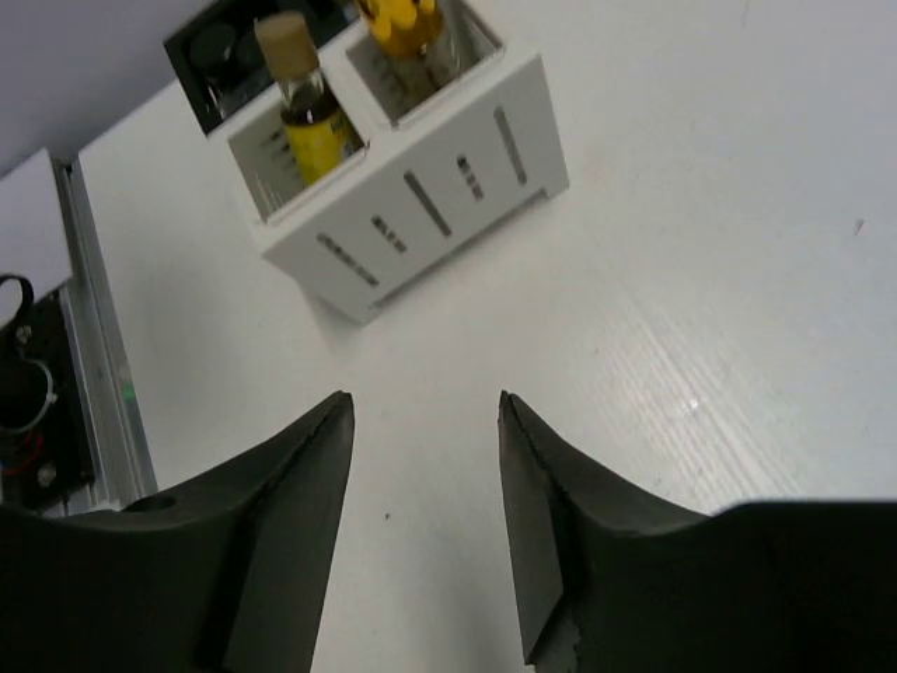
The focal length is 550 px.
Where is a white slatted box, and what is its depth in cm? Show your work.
Position in the image: (446, 167)
Opposite edges: (256, 242), (538, 54)
Apparent span = √((538 - 256)² + (242 - 54)²) = 339 px
Real span ≈ 18.4 cm
Depth = focal length × real span / apparent span = 550 × 18.4 / 339 = 29.9 cm
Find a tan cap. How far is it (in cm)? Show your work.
Position in the image: (282, 34)
Opposite edges: (264, 54), (310, 37)
Apparent span = √((310 - 264)² + (54 - 37)²) = 49 px
Real span ≈ 2.6 cm
Depth = focal length × real span / apparent span = 550 × 2.6 / 49 = 29.2 cm
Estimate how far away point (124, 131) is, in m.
0.590
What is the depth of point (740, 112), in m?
0.375
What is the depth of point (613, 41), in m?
0.423
